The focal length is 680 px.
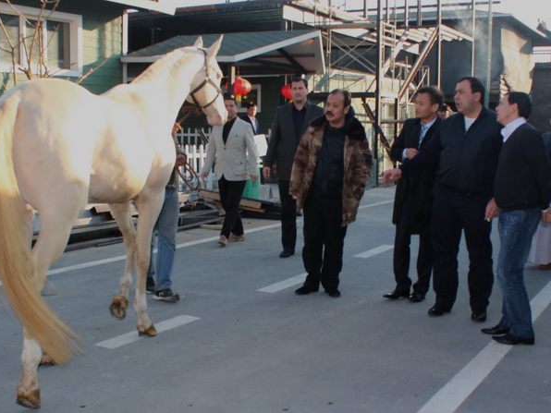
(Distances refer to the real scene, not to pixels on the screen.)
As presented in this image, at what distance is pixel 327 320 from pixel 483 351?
4.38 ft

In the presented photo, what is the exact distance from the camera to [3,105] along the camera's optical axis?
3.71 metres

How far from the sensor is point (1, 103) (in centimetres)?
373

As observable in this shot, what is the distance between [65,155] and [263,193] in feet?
29.3

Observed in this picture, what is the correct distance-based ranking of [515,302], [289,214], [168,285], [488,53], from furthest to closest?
[488,53] > [289,214] > [168,285] > [515,302]

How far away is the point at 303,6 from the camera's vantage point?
2001cm

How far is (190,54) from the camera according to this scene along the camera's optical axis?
5.62m

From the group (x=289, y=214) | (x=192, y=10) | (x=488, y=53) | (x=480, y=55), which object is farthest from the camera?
(x=480, y=55)

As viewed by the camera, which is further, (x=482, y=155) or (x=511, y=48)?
(x=511, y=48)

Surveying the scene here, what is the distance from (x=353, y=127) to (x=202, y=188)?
6.49 metres

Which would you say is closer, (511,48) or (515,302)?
(515,302)

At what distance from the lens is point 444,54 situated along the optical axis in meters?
29.8

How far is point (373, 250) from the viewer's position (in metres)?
9.00

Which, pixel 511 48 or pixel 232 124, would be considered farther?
pixel 511 48

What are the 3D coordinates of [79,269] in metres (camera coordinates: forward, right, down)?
(7.61, -2.21, 0.71)

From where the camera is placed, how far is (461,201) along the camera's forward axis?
558cm

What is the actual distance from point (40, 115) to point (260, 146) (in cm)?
942

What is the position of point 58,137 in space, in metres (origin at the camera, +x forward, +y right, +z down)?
(3.85, -1.23, -0.39)

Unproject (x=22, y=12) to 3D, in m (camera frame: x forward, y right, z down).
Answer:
(12.47, -4.67, -3.58)

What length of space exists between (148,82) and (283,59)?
503 inches

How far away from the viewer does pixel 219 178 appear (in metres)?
9.29

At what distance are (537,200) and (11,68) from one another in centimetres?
1043

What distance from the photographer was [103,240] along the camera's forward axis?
929 centimetres
